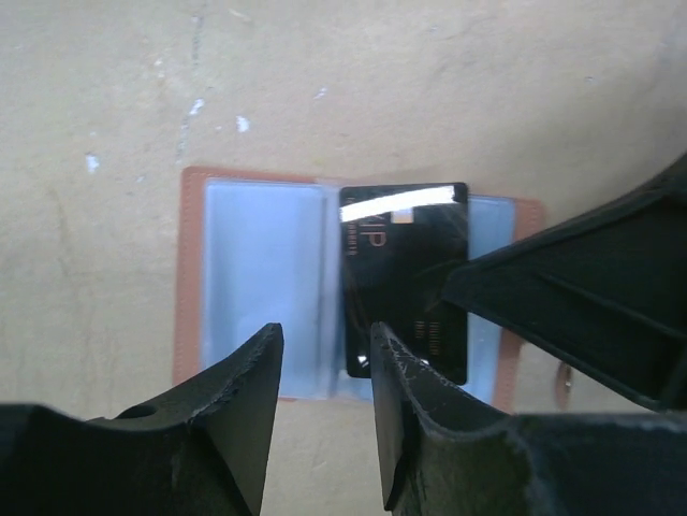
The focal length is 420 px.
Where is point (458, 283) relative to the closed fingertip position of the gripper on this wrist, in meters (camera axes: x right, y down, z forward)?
(0.051, -0.016, 0.015)

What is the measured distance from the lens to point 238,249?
19.0cm

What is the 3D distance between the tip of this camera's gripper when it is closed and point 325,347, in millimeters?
48

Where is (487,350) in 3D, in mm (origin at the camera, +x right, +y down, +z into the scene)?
(65, 42, 196)

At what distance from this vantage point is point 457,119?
0.602 ft

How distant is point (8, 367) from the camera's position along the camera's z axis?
0.200 meters

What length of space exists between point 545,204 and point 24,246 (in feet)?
0.792

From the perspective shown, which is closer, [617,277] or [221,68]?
[617,277]

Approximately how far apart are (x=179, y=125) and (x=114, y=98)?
0.031m

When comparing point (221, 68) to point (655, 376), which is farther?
point (221, 68)

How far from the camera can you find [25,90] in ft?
0.603

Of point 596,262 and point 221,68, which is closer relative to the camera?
point 596,262

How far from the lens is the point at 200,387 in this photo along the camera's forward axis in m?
0.086

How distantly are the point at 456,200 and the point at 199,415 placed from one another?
5.73 inches

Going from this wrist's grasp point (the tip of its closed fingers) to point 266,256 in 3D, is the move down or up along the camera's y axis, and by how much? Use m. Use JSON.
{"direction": "up", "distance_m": 0.027}

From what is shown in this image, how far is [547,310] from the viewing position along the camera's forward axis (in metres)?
0.145

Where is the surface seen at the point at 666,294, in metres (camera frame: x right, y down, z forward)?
(0.096, 0.010, 0.125)

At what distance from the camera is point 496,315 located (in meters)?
0.156

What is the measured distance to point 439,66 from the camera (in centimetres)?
18.1

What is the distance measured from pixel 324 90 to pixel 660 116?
5.85 inches

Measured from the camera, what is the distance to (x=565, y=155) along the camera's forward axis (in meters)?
0.185

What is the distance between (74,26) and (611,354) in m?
0.248

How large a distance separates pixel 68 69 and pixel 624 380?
0.818 feet

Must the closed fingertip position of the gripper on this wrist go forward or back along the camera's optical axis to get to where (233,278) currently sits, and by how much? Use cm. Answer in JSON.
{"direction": "forward", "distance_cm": 4.3}

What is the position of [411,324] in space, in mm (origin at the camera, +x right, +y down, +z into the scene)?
(28, 28, 186)
